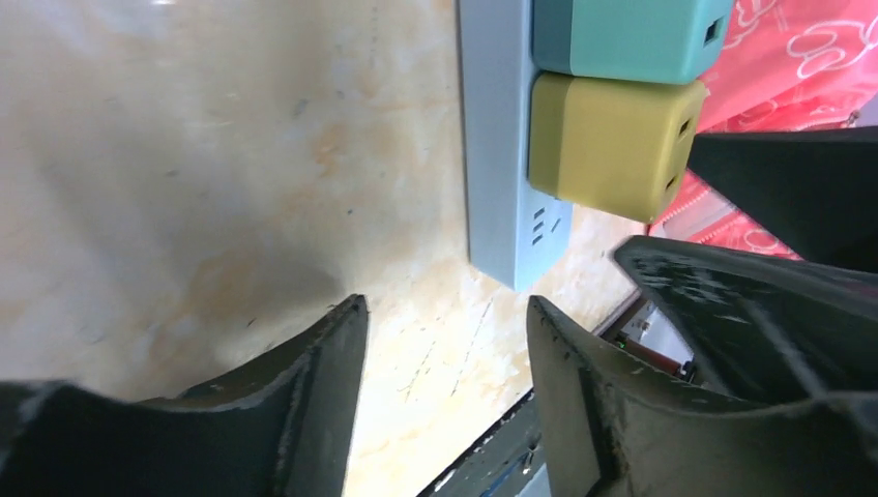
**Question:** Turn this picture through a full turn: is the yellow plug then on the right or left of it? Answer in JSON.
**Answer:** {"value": "right"}

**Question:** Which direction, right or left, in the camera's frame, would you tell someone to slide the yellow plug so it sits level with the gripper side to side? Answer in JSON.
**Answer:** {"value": "left"}

